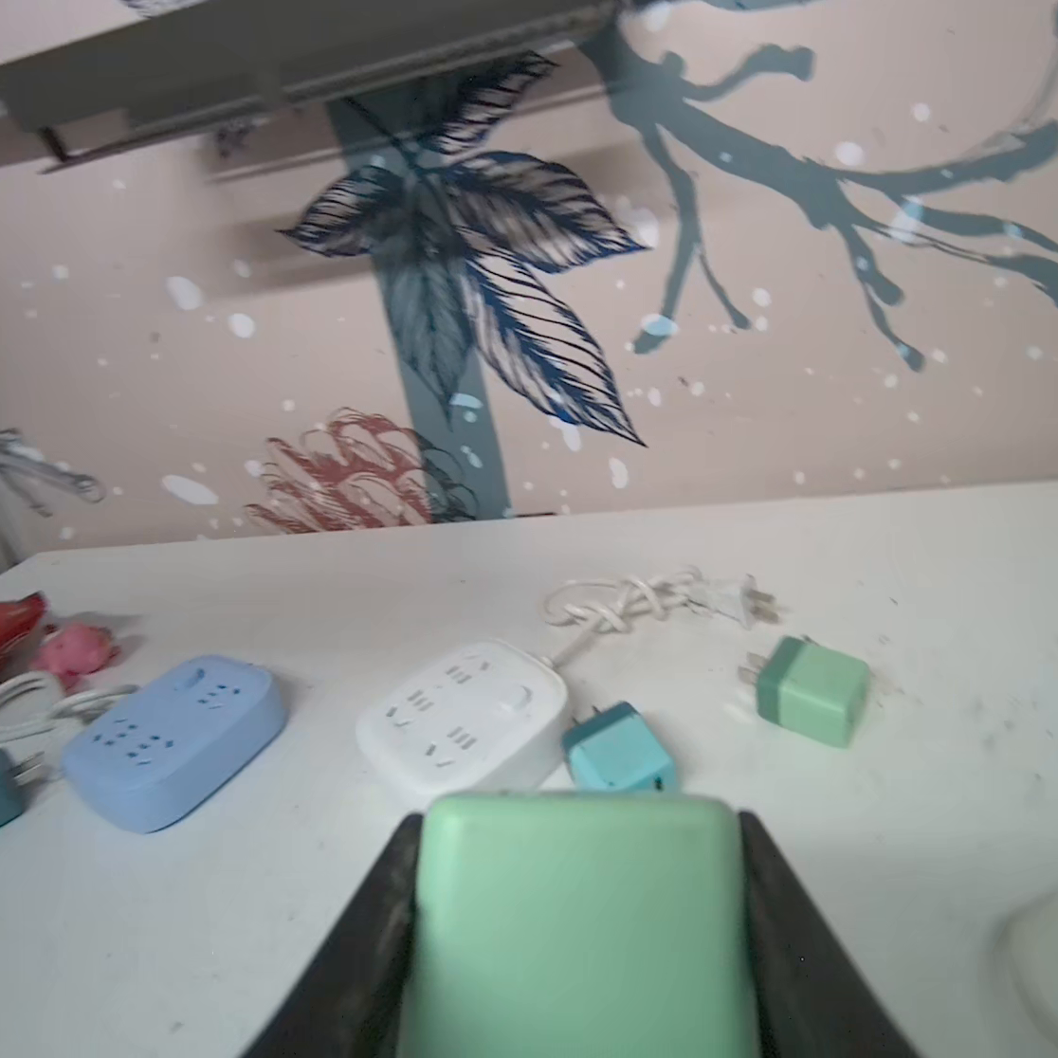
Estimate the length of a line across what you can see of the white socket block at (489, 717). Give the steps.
True size ~ 11.1 cm
Edges: (357, 740), (567, 705)
Apparent size = sqrt((567 - 357)**2 + (740 - 705)**2) = 213 px
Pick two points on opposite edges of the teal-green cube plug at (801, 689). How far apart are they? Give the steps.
True size ~ 4.3 cm
Edges: (787, 728), (818, 644)
Apparent size = sqrt((818 - 787)**2 + (728 - 644)**2) = 90 px
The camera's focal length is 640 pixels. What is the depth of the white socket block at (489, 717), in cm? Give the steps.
Distance = focal length * true size / apparent size = 640 * 11.1 / 213 = 33.4 cm
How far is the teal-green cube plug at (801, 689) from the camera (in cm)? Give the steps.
Distance = focal length * true size / apparent size = 640 * 4.3 / 90 = 30.6 cm
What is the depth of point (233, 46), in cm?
37.4
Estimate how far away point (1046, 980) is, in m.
0.217
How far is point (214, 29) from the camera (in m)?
0.369
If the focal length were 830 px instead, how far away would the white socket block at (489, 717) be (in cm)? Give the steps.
Distance = focal length * true size / apparent size = 830 * 11.1 / 213 = 43.3 cm
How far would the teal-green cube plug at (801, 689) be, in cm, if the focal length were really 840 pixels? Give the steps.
Distance = focal length * true size / apparent size = 840 * 4.3 / 90 = 40.1 cm
